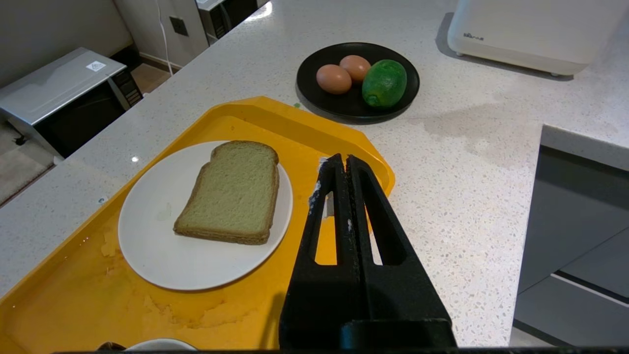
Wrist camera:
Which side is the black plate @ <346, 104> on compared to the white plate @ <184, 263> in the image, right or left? right
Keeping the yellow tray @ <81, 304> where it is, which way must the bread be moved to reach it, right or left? left
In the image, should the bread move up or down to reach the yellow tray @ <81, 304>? down
